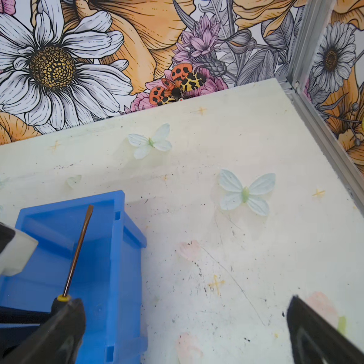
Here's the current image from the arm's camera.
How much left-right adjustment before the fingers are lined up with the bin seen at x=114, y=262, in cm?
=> Left: 8.0 centimeters.
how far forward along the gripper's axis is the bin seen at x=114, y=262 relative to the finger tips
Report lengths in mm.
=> About 113 millimeters.
